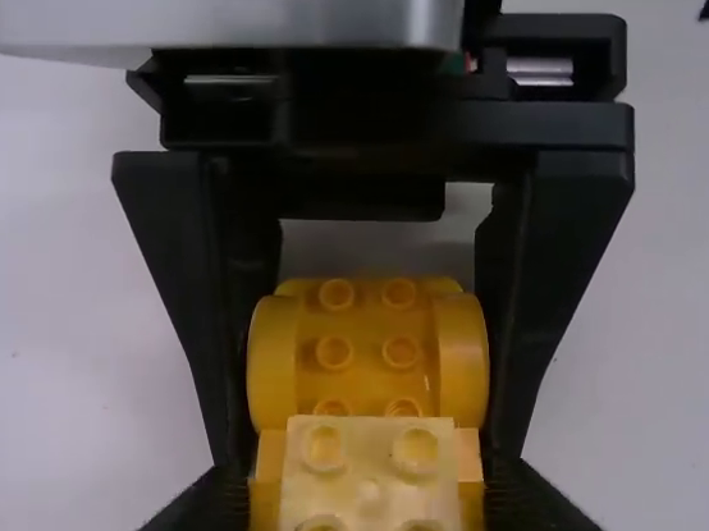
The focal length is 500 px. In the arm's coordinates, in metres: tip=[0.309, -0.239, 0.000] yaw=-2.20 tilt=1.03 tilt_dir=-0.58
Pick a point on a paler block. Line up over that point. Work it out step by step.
Paler block: pixel (369, 506)
Where the gripper would land: (369, 480)
Gap right in the picture ≈ 0.000 m
Gap up in the picture ≈ -0.005 m
Picture right, in the arm's axes = (cos(yaw), sin(yaw)) = (cos(-2.20), sin(-2.20)) = (-0.589, -0.808)
Picture up, in the arm's axes = (-sin(yaw), cos(yaw)) = (0.808, -0.589)
Move = gap right · picture right + gap up · picture up = 0.000 · (-0.589, -0.808) + (-0.005) · (0.808, -0.589) = (-0.004, 0.003) m
Target = tip + move = (0.309, -0.239) + (-0.004, 0.003) = (0.305, -0.236) m
Distance to move = √((-0.004)² + 0.003²) = 0.005 m
Already lined up (within 0.02 m)? 0.005 < 0.02, so yes
